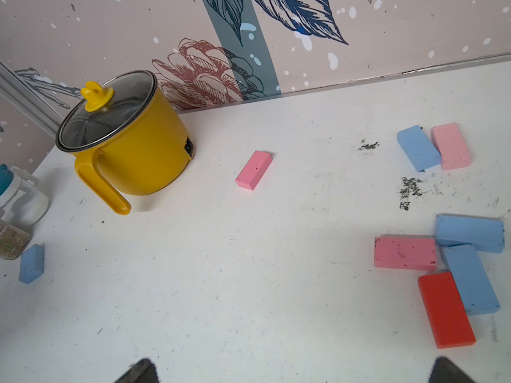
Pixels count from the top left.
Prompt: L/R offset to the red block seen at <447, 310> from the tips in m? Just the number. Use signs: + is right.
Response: 0.139

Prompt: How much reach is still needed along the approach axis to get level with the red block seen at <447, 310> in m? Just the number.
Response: 0.128

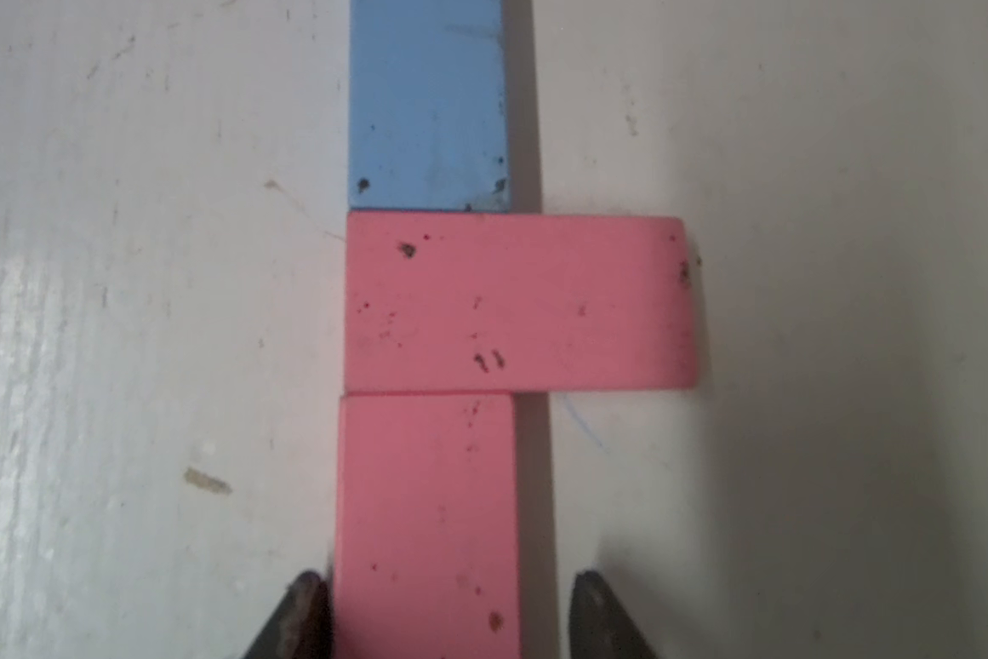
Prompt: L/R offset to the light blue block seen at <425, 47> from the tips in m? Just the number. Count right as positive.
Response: -0.006

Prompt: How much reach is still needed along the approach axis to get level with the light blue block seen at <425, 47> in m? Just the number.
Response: 0.044

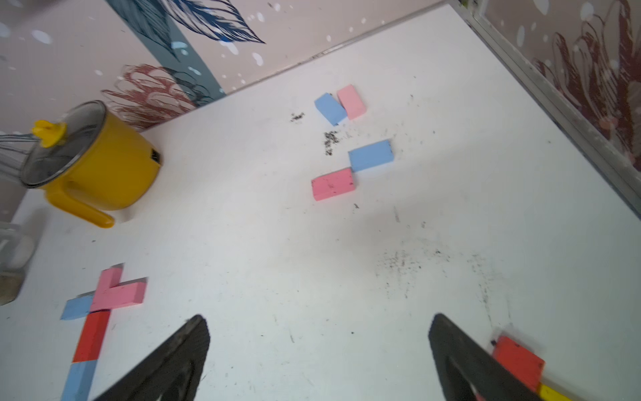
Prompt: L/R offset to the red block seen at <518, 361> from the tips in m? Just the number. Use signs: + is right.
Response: 0.173

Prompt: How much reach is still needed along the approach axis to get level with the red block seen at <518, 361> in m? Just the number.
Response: 0.054

